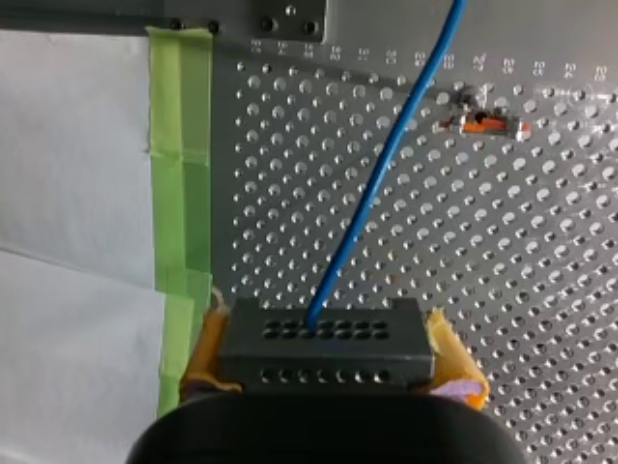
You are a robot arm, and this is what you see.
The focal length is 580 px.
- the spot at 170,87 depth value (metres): 0.456
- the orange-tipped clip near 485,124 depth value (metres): 0.265
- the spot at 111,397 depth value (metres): 0.564
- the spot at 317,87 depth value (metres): 0.432
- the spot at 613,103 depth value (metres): 0.393
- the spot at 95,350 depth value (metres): 0.551
